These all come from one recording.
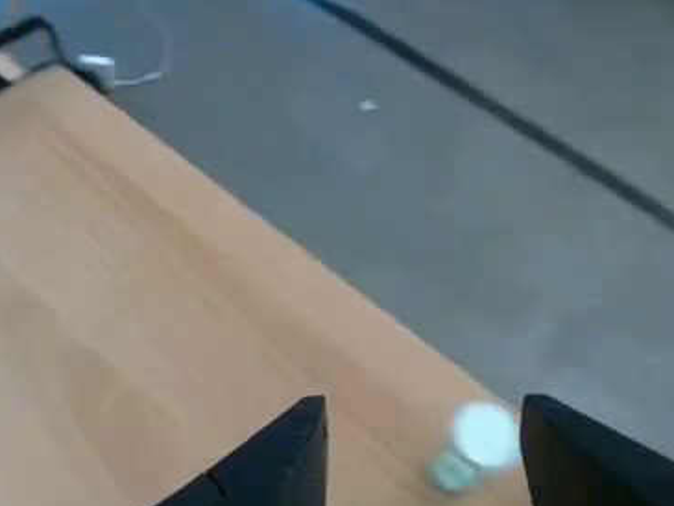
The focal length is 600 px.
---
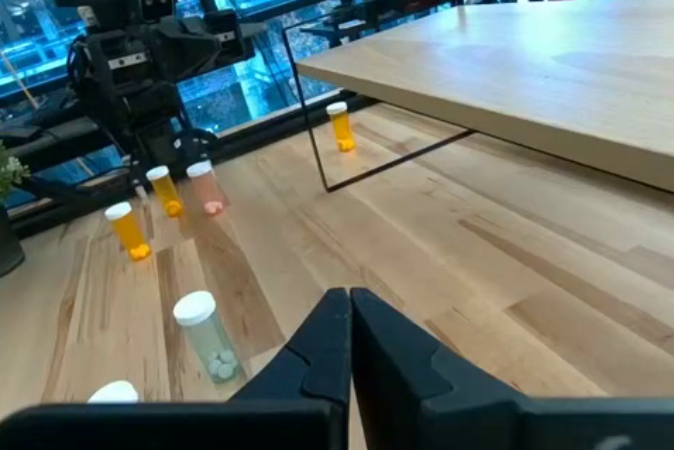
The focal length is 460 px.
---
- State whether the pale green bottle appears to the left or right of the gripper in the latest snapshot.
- Left
